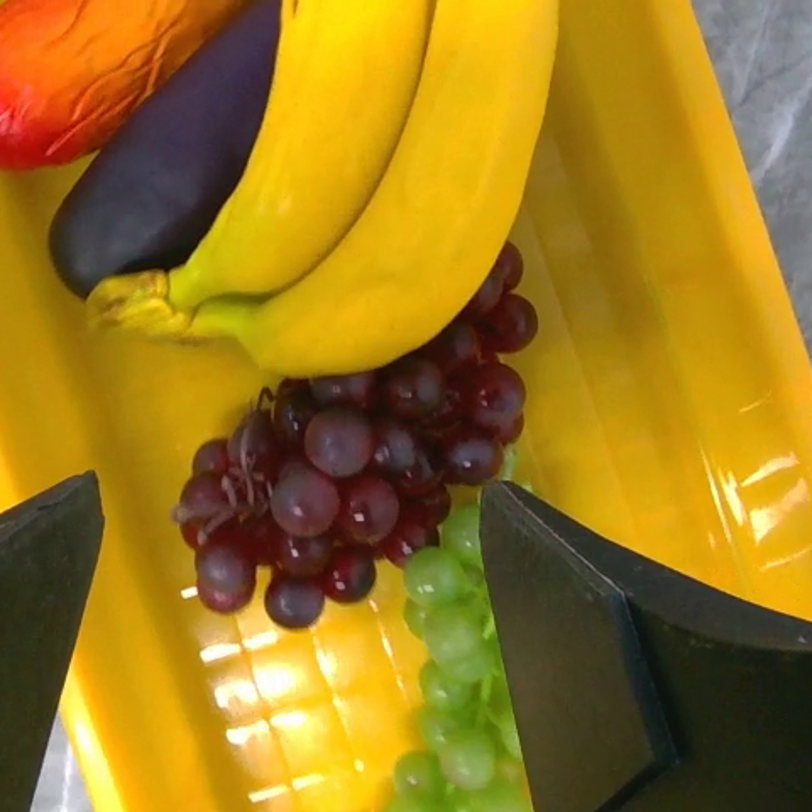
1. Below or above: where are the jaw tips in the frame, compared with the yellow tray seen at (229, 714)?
above
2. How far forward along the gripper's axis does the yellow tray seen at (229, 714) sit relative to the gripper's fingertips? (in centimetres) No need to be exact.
about 1 centimetre
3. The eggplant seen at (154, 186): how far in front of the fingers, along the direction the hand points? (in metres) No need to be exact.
about 0.12 metres
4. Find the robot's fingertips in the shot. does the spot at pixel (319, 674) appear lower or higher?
lower
